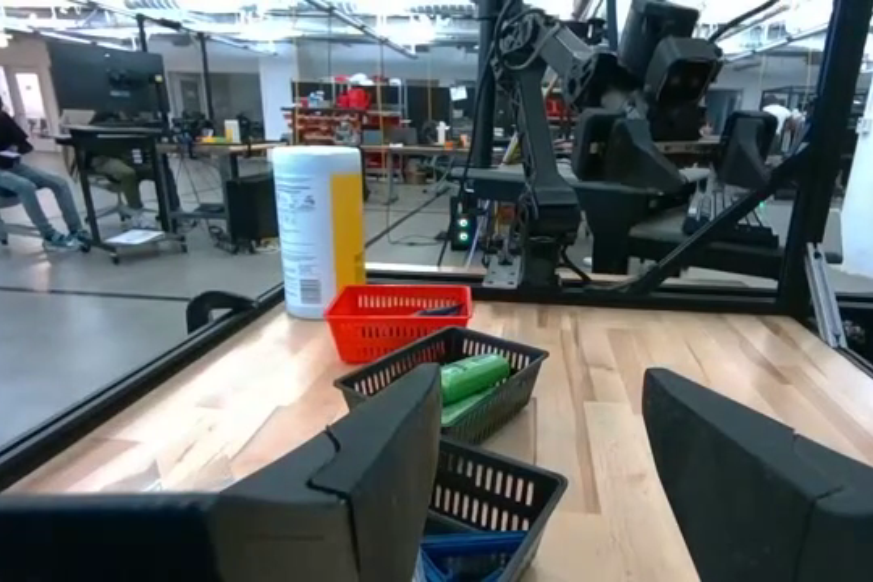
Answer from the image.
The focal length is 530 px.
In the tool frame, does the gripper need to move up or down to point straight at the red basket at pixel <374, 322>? Down.
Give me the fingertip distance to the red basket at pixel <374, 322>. Approximately 14.3 in.
